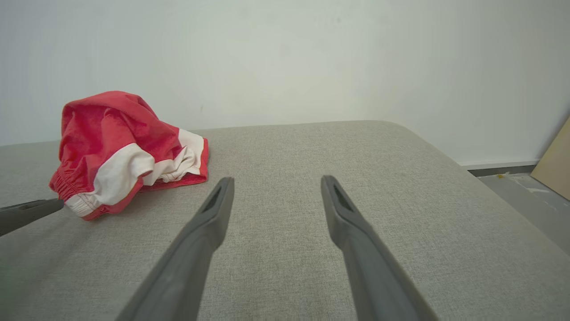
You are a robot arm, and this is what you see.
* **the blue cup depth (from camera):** not visible
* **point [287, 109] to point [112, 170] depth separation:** 45 cm
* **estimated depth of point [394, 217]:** 25 cm
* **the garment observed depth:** 21 cm
